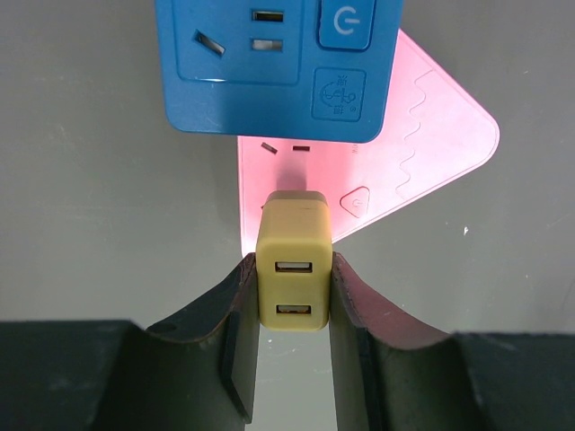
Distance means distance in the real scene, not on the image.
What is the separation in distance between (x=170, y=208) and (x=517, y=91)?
20.7 cm

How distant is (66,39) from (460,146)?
17.6 cm

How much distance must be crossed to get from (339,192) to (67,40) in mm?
137

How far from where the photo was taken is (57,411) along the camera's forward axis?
3.0cm

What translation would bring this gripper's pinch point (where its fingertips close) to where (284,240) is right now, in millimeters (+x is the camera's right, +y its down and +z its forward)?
(-3, -11, -34)

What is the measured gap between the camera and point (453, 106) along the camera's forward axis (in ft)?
0.453

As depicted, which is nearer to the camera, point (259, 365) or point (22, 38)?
point (259, 365)

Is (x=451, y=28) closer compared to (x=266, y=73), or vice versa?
(x=266, y=73)

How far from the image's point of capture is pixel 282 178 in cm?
16.7

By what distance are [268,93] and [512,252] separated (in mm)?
230

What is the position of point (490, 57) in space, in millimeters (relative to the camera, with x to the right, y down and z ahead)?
(106, -84, 185)

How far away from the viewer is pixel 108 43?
15.5 cm

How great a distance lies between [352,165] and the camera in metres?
0.157

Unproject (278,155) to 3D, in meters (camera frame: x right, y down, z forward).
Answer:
(-0.006, -0.028, 0.162)

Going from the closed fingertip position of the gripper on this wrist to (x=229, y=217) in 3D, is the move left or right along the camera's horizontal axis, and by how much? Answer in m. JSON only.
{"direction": "left", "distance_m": 0.037}

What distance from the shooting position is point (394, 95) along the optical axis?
5.53 inches

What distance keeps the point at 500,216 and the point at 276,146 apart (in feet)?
0.556

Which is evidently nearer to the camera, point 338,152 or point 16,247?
point 338,152

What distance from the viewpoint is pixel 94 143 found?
173 mm

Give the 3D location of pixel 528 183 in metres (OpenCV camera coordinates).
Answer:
(0.154, -0.021, 0.226)

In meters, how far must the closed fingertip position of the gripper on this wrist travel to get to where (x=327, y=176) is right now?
0.042

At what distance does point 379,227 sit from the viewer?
22.2cm

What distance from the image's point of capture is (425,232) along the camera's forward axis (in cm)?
23.1

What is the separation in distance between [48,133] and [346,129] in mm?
146

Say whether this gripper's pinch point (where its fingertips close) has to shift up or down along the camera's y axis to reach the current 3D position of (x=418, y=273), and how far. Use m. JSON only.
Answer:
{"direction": "down", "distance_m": 0.021}

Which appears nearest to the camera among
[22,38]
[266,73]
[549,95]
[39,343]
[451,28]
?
[39,343]

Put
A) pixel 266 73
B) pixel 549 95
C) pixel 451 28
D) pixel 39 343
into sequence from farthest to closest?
pixel 549 95
pixel 451 28
pixel 266 73
pixel 39 343
